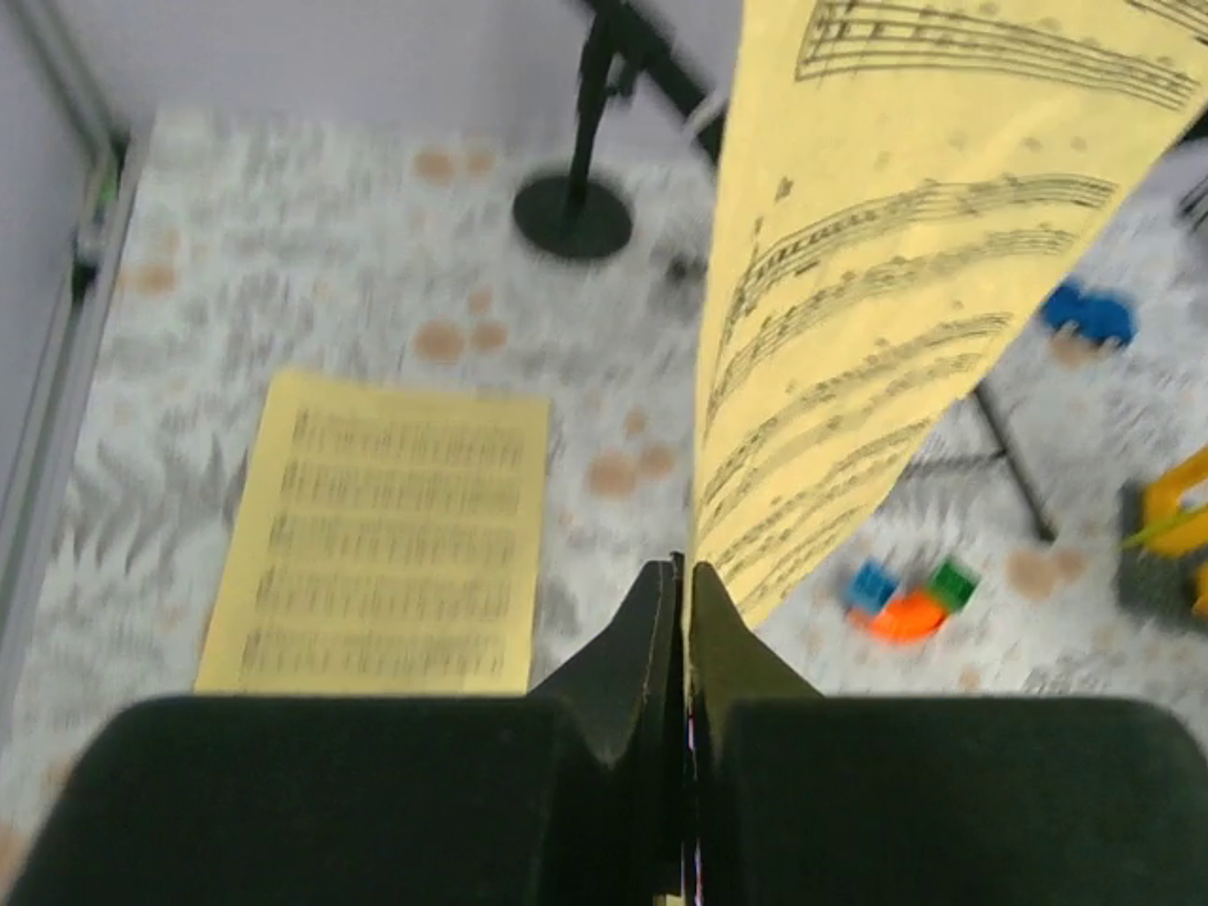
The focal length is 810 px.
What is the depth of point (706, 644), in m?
0.10
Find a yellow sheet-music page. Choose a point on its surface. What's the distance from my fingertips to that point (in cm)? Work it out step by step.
Where the fingertips would meet: pixel (684, 564), depth ≈ 14.9 cm
Yellow sheet-music page: pixel (378, 586), depth ≈ 56.7 cm
Forward = object depth − fingertip depth = 56.7 − 14.9 = 41.8 cm
Right of the fingertips ≈ -22.1 cm
Down from the fingertips ≈ 6.8 cm
Distance = √(forward² + right² + down²) = √(41.8² + (-22.1)² + 6.8²) = 47.8 cm
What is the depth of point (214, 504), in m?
0.57
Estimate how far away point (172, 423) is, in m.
0.59
